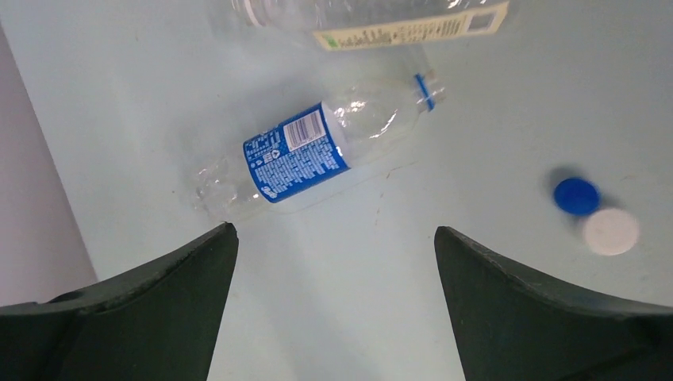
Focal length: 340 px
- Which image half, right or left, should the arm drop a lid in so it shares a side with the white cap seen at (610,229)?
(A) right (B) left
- A
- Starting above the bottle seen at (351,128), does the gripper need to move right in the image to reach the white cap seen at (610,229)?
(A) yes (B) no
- A
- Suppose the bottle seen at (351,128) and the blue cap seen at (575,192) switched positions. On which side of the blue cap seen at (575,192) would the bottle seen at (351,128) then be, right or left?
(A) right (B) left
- A
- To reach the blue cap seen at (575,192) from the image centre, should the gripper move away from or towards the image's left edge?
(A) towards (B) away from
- B
